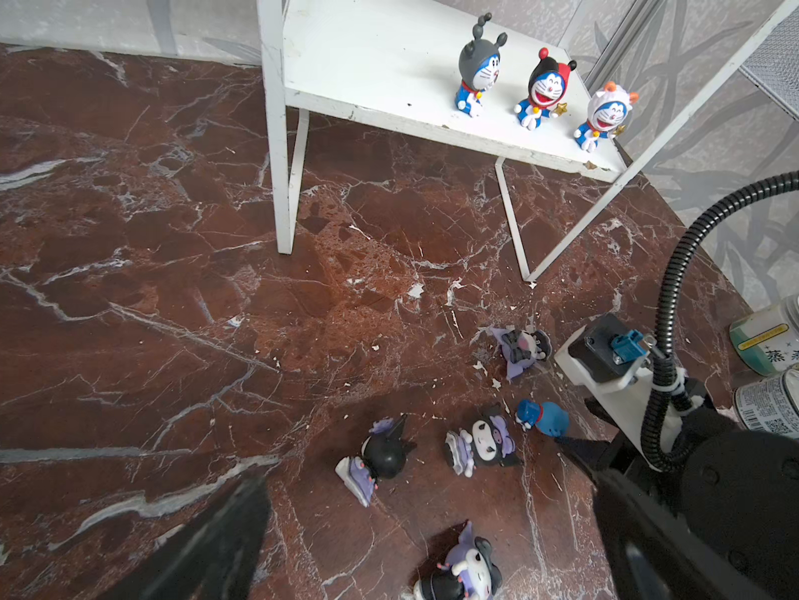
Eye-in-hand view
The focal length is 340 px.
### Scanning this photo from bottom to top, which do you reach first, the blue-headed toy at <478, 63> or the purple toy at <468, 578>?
the purple toy

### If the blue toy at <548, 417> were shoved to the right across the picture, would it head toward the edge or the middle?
the edge

